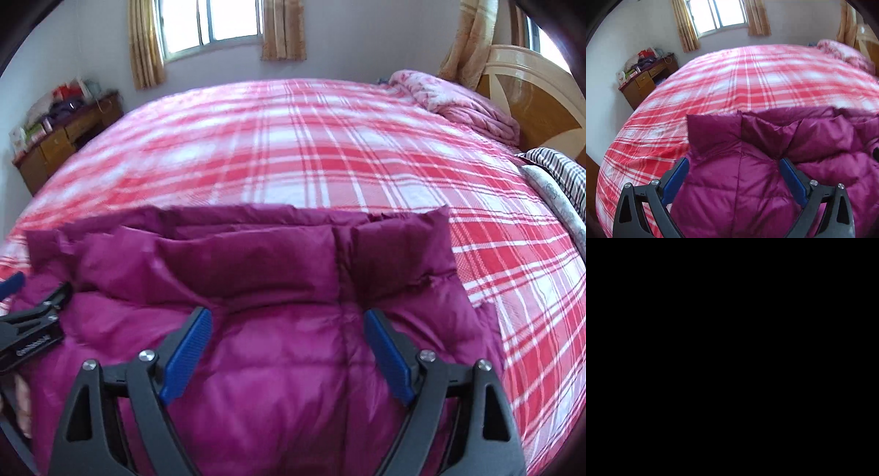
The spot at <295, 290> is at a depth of 0.121m.
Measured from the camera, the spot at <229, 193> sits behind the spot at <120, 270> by 0.133m.
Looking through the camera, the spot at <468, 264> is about 0.165m away.
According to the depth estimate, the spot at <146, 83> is 1.304m from the camera.
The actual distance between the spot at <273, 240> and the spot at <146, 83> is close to 2.286m.
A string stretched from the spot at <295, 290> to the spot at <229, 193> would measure 0.164m.
